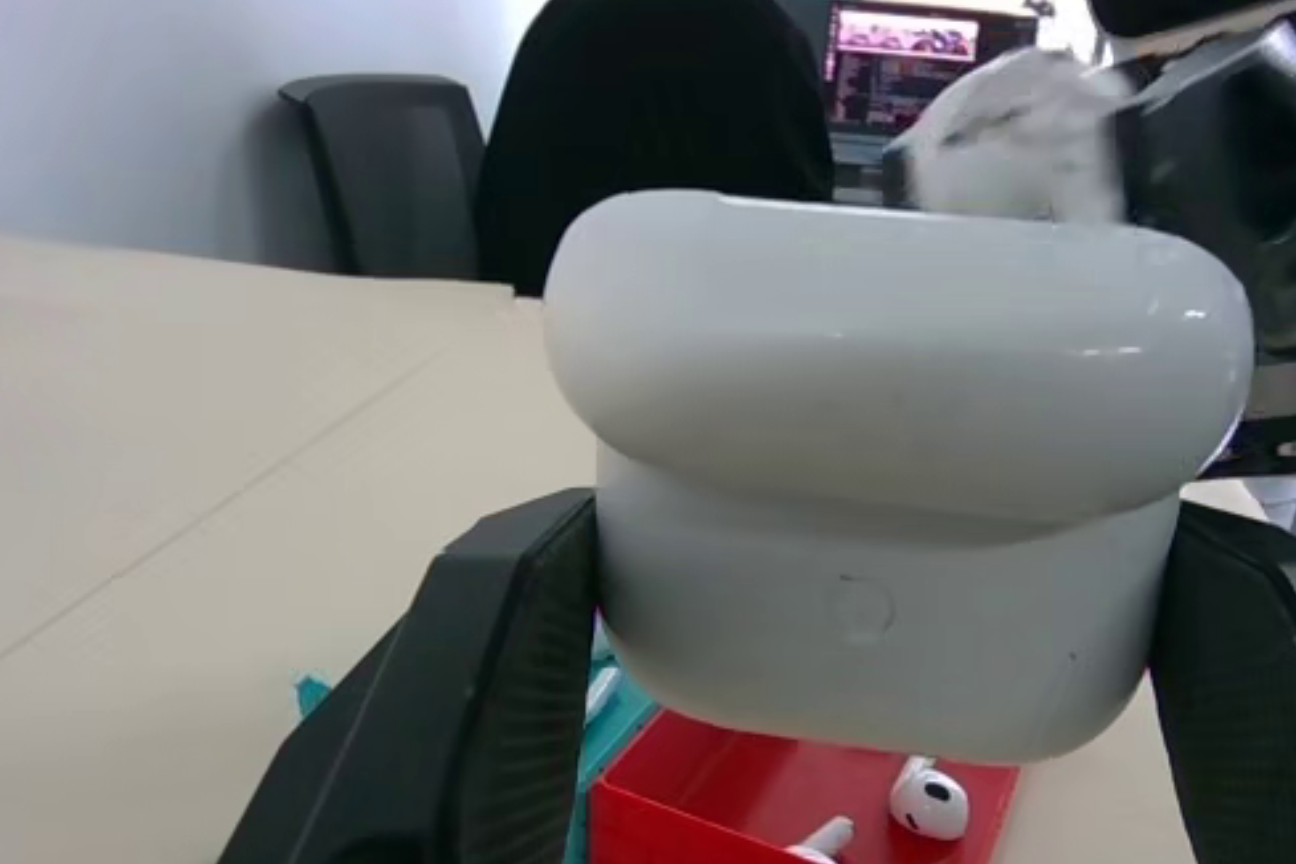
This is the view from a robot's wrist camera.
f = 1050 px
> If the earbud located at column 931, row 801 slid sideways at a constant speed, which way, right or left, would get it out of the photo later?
Left
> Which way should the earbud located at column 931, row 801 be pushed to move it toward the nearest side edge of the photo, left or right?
Right
